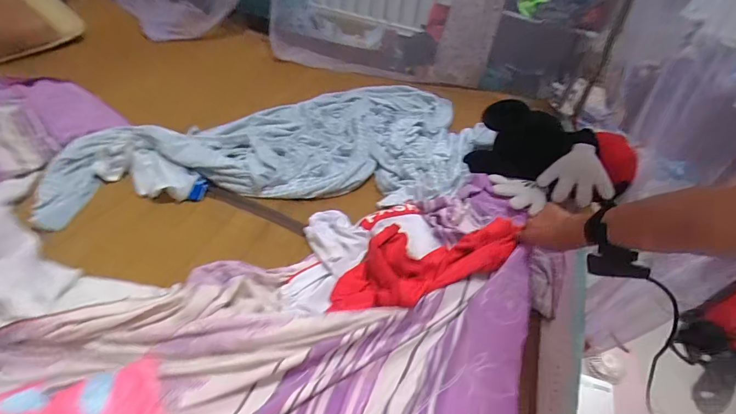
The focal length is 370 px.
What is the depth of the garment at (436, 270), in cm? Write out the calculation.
Opposite edges: (330, 309), (520, 227)
True size ≈ 37.7 cm
Size in the image = √((520 - 330)² + (309 - 227)²) = 207 px
Distance = focal length × true size / size in the image = 370 × 37.7 / 207 = 67.4 cm
